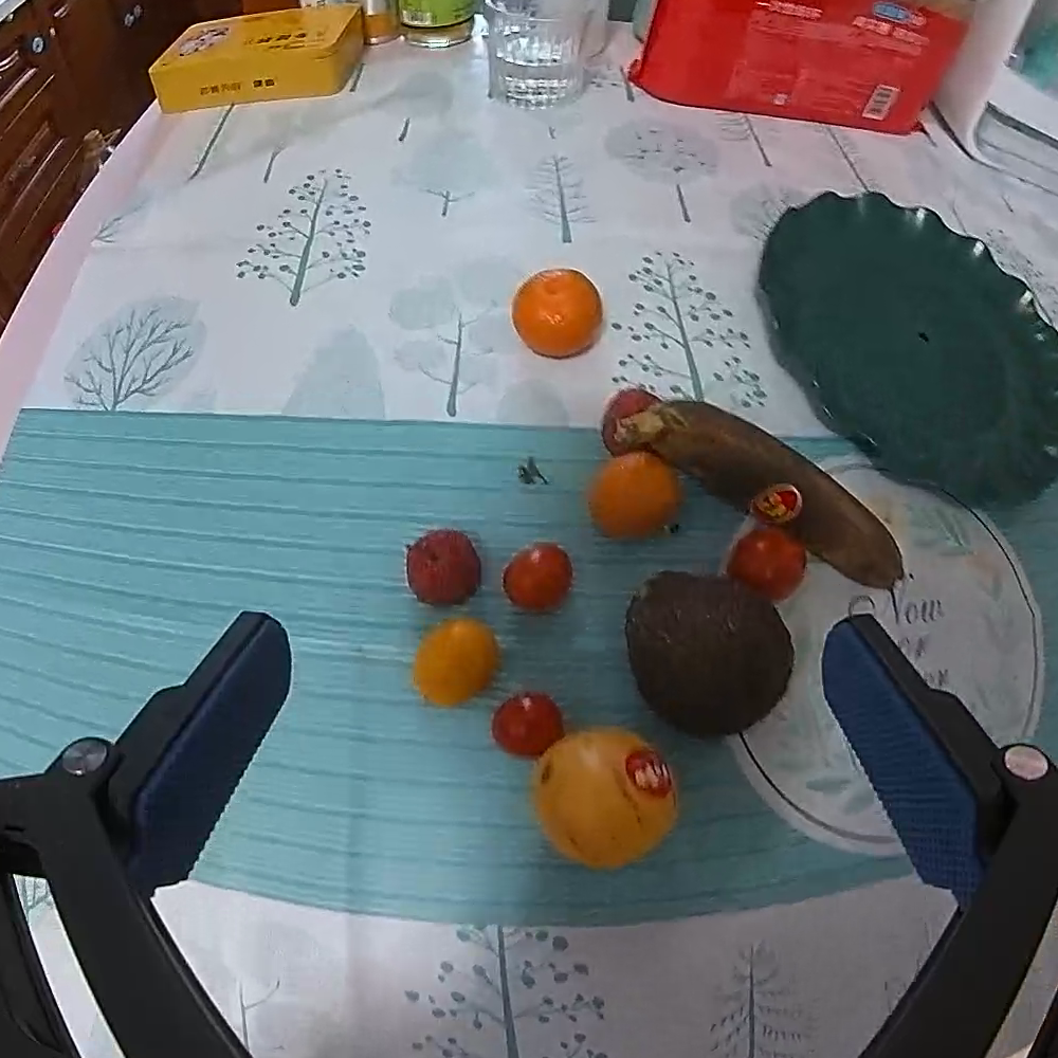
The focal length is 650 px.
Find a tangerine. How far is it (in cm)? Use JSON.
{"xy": [555, 311], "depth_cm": 31.9}
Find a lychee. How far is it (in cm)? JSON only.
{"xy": [441, 565], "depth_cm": 25.6}
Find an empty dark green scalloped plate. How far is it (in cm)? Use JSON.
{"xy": [912, 346], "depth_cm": 35.9}
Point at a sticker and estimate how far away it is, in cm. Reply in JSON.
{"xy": [650, 773], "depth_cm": 19.9}
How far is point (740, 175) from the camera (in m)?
0.44
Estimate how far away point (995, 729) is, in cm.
24.9
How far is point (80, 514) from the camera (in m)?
0.28
